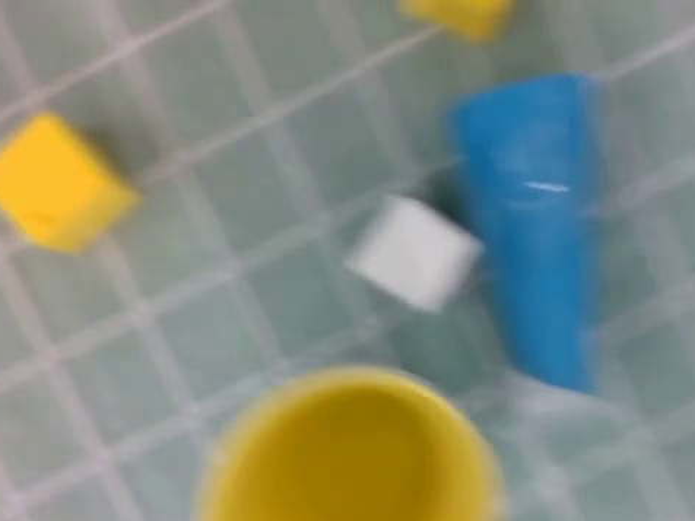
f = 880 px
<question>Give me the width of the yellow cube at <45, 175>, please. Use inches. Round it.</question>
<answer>approx. 2 in</answer>
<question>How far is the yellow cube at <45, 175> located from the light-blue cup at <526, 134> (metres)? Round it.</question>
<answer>approx. 0.18 m</answer>
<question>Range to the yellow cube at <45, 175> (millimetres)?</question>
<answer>approx. 328 mm</answer>
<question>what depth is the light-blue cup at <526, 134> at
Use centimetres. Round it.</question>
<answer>approx. 33 cm</answer>
